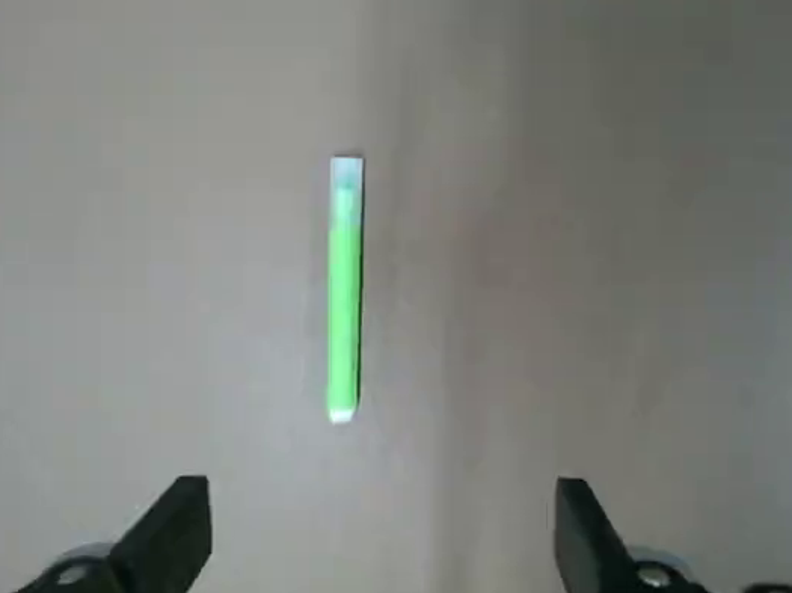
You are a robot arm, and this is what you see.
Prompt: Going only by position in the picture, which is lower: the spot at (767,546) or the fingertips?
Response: the spot at (767,546)

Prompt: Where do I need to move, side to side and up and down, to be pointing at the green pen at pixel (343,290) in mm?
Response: 31 left, then 36 up

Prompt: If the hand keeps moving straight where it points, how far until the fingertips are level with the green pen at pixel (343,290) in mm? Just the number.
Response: 143

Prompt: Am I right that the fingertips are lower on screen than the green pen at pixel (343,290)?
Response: yes

